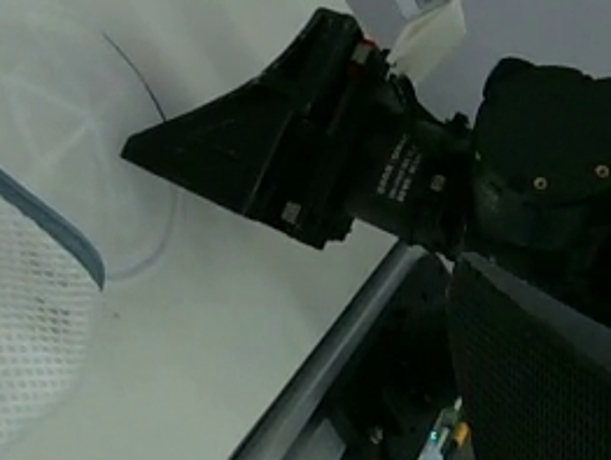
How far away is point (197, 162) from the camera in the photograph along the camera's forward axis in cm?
42.9

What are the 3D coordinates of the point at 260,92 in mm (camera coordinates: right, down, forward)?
(-21, -63, 418)

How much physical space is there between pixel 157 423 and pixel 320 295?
0.17 meters

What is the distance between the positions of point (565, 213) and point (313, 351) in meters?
0.24

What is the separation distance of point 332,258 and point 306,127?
20.5cm

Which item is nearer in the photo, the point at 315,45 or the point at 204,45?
the point at 315,45

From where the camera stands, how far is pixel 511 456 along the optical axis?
127mm

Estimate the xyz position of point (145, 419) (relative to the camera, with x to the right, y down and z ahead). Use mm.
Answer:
(-77, 90, 437)

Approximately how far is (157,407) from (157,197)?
0.12m

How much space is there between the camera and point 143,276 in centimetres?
47.0

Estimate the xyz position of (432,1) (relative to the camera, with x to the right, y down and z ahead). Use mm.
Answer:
(60, -110, 443)

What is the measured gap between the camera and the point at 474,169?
0.36 metres

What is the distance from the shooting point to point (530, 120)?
13.97 inches

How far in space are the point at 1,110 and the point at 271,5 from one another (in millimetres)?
299

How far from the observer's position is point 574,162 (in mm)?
348

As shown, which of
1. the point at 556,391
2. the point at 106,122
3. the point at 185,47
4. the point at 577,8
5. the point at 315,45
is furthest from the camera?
the point at 577,8

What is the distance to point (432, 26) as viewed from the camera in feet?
1.45

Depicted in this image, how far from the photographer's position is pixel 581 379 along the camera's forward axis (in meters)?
0.10

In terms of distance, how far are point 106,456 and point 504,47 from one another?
54.7cm

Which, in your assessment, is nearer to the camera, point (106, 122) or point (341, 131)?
point (341, 131)

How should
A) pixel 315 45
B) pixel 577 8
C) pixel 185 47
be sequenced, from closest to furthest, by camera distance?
pixel 315 45
pixel 185 47
pixel 577 8

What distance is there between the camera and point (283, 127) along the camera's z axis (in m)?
0.41
